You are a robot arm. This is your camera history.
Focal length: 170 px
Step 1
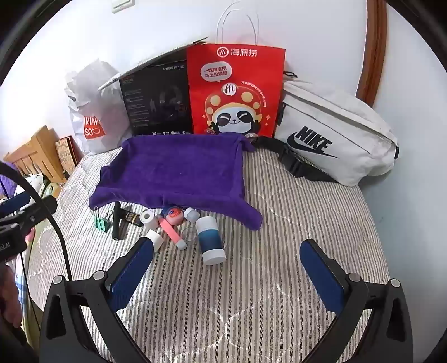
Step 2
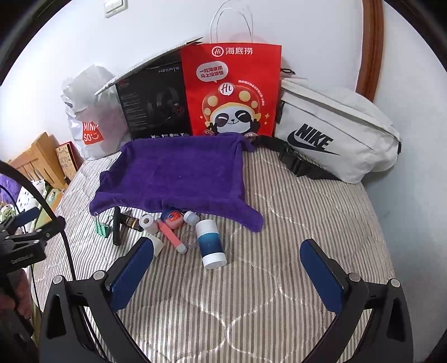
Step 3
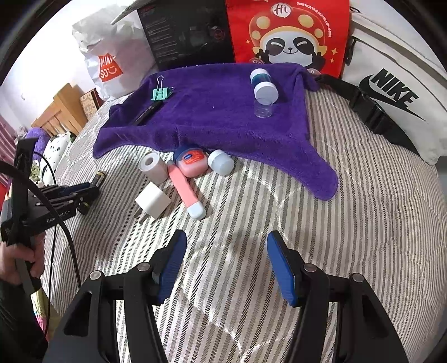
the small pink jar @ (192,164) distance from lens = 183 mm
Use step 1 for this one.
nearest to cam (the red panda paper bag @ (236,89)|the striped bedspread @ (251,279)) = the striped bedspread
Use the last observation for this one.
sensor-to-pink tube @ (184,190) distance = 179 mm
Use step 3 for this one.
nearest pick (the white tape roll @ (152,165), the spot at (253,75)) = the white tape roll @ (152,165)
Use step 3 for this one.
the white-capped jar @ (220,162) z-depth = 178 mm
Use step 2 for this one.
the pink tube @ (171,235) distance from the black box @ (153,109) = 350 mm
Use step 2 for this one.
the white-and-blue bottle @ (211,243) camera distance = 249 mm
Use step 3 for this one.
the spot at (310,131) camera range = 208 mm
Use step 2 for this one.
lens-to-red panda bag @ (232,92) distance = 367 mm
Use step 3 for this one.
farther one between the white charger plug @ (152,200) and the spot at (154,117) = the spot at (154,117)
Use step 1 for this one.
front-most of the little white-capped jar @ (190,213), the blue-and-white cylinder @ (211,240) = the blue-and-white cylinder
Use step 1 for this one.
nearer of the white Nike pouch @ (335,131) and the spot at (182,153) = the white Nike pouch @ (335,131)
